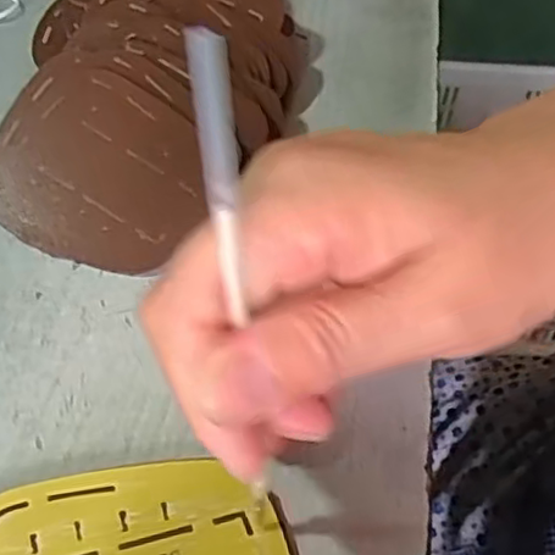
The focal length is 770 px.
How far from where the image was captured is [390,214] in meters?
0.170

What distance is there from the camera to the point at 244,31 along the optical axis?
1.110ft

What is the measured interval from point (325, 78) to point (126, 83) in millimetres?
97

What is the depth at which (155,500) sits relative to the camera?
8.29 inches

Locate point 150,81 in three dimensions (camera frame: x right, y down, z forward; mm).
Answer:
(-50, -77, 298)

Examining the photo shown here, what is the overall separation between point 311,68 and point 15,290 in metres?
0.172

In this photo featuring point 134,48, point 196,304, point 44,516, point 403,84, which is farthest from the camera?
point 403,84

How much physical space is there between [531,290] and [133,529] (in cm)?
11.9

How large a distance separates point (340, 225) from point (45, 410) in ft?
0.383

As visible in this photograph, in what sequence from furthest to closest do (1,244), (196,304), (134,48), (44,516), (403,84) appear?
(403,84)
(134,48)
(1,244)
(44,516)
(196,304)

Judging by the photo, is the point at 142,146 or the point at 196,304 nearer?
the point at 196,304

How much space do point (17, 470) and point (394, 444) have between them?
0.109 meters

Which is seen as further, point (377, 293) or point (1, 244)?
point (1, 244)

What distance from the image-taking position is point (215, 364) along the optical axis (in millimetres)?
165

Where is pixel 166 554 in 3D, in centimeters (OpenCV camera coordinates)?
(-2.9, 7.3, 20.1)

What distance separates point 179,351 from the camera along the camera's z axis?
0.542ft

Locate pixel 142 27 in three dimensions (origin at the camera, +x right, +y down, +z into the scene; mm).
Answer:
(-57, -105, 320)

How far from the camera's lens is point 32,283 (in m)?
0.264

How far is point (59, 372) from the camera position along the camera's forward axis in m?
0.240

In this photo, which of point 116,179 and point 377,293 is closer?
point 377,293

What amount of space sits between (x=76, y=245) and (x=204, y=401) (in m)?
0.127

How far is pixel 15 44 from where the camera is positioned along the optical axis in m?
0.368

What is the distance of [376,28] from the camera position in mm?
384
